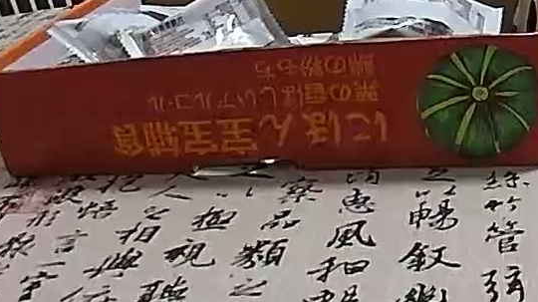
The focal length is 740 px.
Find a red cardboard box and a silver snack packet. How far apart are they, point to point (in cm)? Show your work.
Red cardboard box: pixel (449, 101), depth ≈ 35.4 cm
Silver snack packet: pixel (383, 6), depth ≈ 36.5 cm
Offset in the image plane ≈ 5.8 cm
Depth offset = 36.5 - 35.4 = 1.1 cm
Distance = sqrt(offset in the image plane^2 + depth offset^2) = sqrt(5.8^2 + 1.1^2) = 5.9 cm
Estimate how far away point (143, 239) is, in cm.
34.6
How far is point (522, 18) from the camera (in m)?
0.514
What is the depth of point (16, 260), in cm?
34.1
